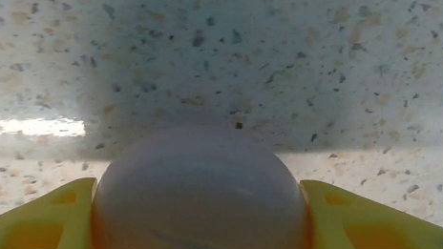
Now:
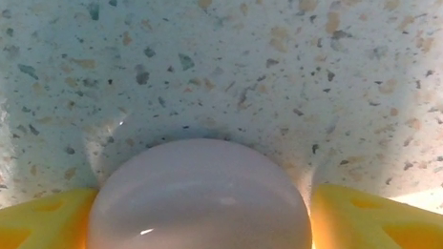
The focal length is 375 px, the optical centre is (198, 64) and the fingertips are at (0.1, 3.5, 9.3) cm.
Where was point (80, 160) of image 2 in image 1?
[122, 99]
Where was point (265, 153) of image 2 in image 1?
[274, 131]
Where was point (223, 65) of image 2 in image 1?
[264, 47]
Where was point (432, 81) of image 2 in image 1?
[417, 104]
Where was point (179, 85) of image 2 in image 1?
[224, 55]
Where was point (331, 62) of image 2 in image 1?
[346, 68]
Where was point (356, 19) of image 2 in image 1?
[373, 38]
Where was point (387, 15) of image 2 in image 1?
[396, 41]
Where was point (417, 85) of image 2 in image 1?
[405, 104]
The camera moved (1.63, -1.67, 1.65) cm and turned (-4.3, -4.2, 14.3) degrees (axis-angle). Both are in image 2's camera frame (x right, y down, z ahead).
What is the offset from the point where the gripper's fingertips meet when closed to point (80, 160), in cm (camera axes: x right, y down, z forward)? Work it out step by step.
In image 1: (122, 99)
Lens distortion: small
Without the rotation = (122, 99) rotated by (4.3, 4.2, -14.3) degrees = (158, 85)
Parallax in x = 158 - 80 = 78 px
Pixels from centre = 158 - 198 = -40 px
Depth = (focal length · move right - pixels from centre · move ahead) / parallax = (375 · 1.63 - (-40) · 1.65) / 78 = (611.25 - (-66)) / 78 = 677.25 / 78 = 8.7 cm
Right of the camera = (x - centre x) · depth / focal length = (80 - 198) · 8.7 / 375 = -2.7 cm
Down from the camera = (y - centre y) · depth / focal length = (160 - 64) · 8.7 / 375 = 2.2 cm
Offset = (right, down, depth) - fingertips = (-2.7, 2.2, 8.7) - (0.1, 3.5, 9.3) = (-2.8, -1.3, -0.6) cm
If I closed now, would that point be between the fingertips? maybe
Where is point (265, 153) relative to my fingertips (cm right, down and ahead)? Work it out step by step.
In image 1: (274, 131)
Lens distortion: small
Without the rotation = (274, 131) rotated by (4.3, 4.2, -14.3) degrees = (313, 79)
Parallax in y = 79 - 153 = -74 px
Pixels from centre = 79 - 64 = 15 px
Depth = (focal length · move down - pixels from centre · move ahead) / parallax = (375 · (-1.67) - 15 · 1.65) / (-74) = (-626.25 - 24.75) / (-74) = -651 / (-74) = 8.8 cm
Right of the camera = (x - centre x) · depth / focal length = (265 - 198) · 8.8 / 375 = 1.6 cm
Down from the camera = (y - centre y) · depth / focal length = (153 - 64) · 8.8 / 375 = 2.1 cm
Offset = (right, down, depth) - fingertips = (1.6, 2.1, 8.8) - (0.1, 3.5, 9.3) = (1.5, -1.4, -0.5) cm
If I closed now, would that point be between the fingertips? maybe
